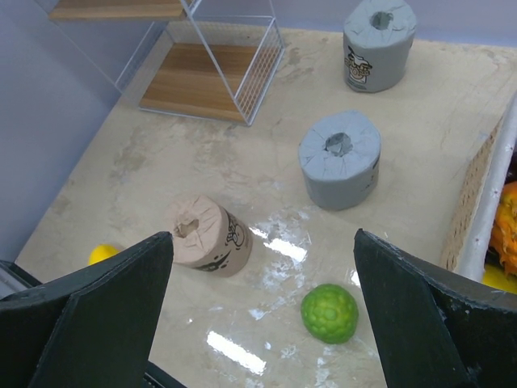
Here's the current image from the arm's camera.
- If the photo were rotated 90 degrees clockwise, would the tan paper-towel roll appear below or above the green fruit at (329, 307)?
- above
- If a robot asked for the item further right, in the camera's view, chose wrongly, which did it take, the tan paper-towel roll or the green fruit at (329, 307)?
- the tan paper-towel roll
